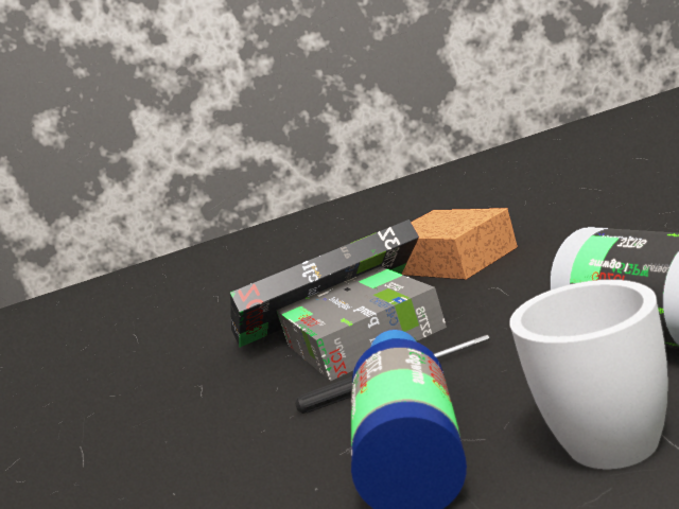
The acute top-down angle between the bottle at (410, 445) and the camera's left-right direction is 89 deg.
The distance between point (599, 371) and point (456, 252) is 12.2 in.
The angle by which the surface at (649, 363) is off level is 87 deg.
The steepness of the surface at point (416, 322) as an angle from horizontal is 90 deg.
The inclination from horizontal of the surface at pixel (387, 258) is 36 deg.
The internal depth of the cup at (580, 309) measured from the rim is 2.6 in.
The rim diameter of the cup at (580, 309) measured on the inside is 2.1 in.
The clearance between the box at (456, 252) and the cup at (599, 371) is 9.7 in.
